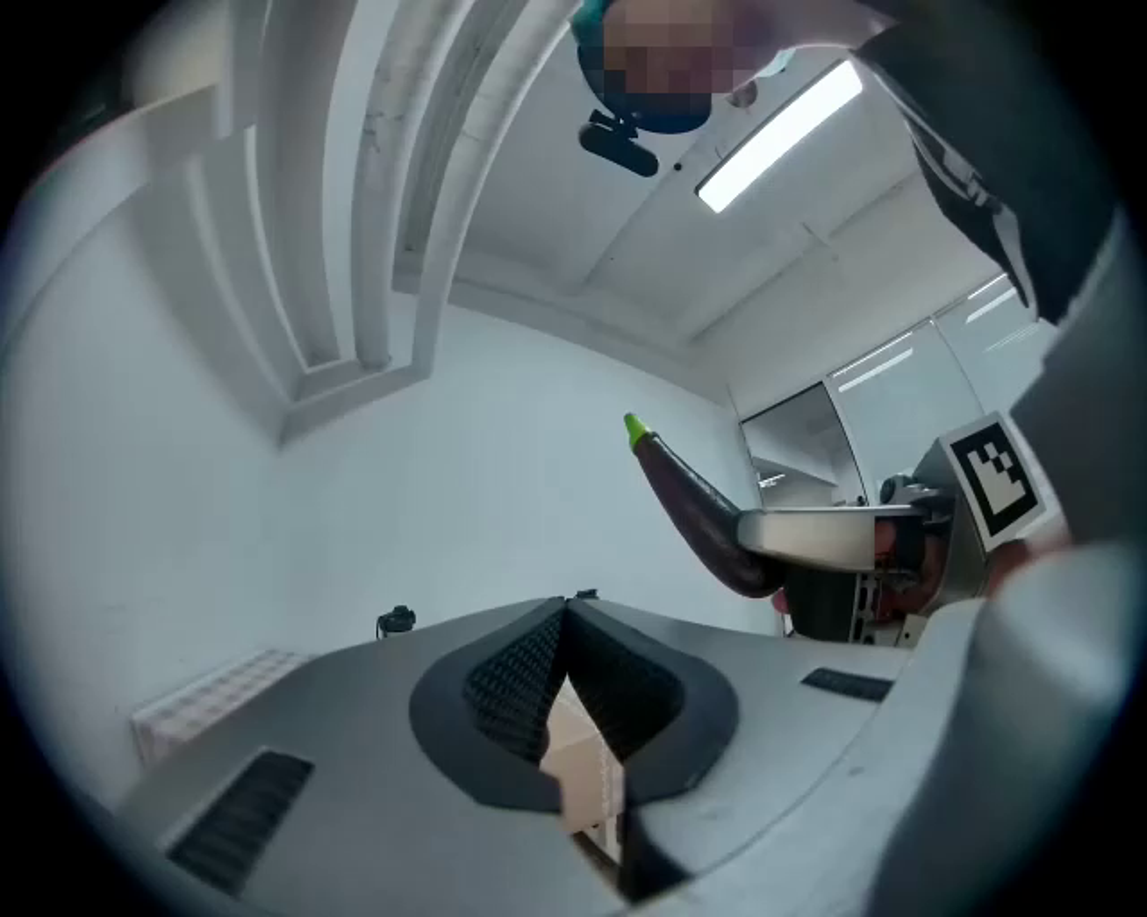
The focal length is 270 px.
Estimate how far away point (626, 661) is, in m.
0.07
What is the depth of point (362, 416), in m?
0.92
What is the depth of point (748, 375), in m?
2.65
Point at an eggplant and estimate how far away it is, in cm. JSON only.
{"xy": [703, 514], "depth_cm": 16.8}
